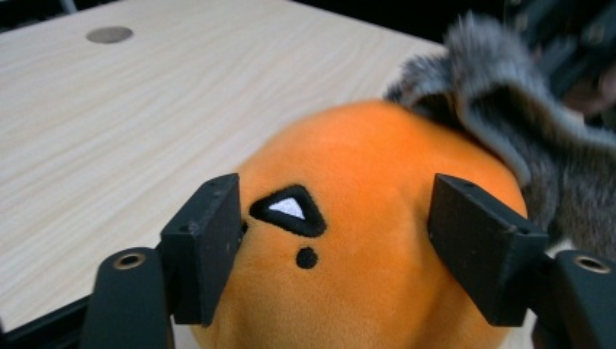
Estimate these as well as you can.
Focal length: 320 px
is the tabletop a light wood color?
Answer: Yes, light wood.
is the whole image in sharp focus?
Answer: No, the grey furry item and the background look blurry.
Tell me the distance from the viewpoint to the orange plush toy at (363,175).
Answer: I'd say 0.10 m.
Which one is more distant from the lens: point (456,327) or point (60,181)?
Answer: Looks like point (60,181).
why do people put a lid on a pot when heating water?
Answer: A lid traps heat and steam, so the water boils faster.
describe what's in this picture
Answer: Black gripper jaws are on either side of a round orange plush toy with black and white face details, with a grey furry item behind it and a light wood tabletop in the background.
